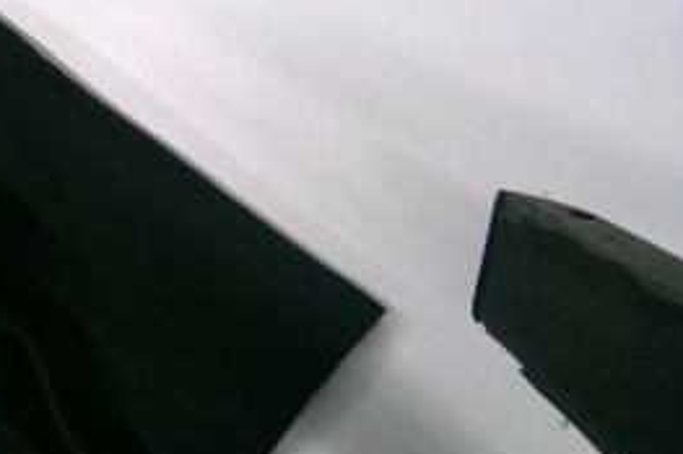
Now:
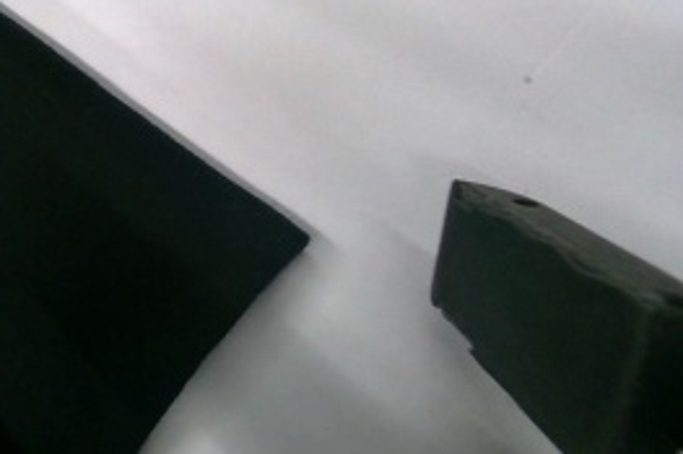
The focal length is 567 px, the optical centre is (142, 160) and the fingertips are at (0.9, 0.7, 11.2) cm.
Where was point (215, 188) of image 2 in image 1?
[308, 268]
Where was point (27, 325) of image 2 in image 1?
[164, 371]
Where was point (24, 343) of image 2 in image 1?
[163, 386]
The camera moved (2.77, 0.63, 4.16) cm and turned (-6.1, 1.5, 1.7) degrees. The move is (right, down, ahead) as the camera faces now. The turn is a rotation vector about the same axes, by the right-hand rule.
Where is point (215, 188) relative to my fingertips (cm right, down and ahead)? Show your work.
Match in image 1: (308, 268)
Lens distortion: small
With the camera's turn undone = (308, 268) rotated by (6.1, -1.5, -1.7) degrees = (292, 201)
Disparity in x = 292 - 215 = 77 px
Pixels from centre = 292 - 142 = 150 px
Depth = (focal length * move right - pixels from centre * move ahead) / disparity = (567 * 2.77 - 150 * 4.16) / 77 = (1570.59 - 624) / 77 = 946.59 / 77 = 12.3 cm
Right of the camera = (x - centre x) * depth / focal length = (215 - 142) * 12.3 / 567 = 1.6 cm
Down from the camera = (y - centre y) * depth / focal length = (188 - 160) * 12.3 / 567 = 0.6 cm
From the fingertips = (right, down, depth) - fingertips = (1.6, 0.6, 12.3) - (0.9, 0.7, 11.2) = (0.7, -0.1, 1.1) cm
Between the fingers? maybe
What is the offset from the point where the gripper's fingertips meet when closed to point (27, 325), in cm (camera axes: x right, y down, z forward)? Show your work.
Match in image 1: (164, 371)
Lens distortion: small
With the camera's turn undone = (164, 371) rotated by (6.1, -1.5, -1.7) degrees = (154, 304)
Disparity in x = 154 - 27 = 127 px
Pixels from centre = 154 - 142 = 12 px
Depth = (focal length * move right - pixels from centre * move ahead) / disparity = (567 * 2.77 - 12 * 4.16) / 127 = (1570.59 - 49.92) / 127 = 1520.67 / 127 = 12.0 cm
Right of the camera = (x - centre x) * depth / focal length = (27 - 142) * 12.0 / 567 = -2.4 cm
Down from the camera = (y - centre y) * depth / focal length = (325 - 160) * 12.0 / 567 = 3.5 cm
From the fingertips = (right, down, depth) - fingertips = (-2.4, 3.5, 12.0) - (0.9, 0.7, 11.2) = (-3.3, 2.8, 0.8) cm
Between the fingers? no
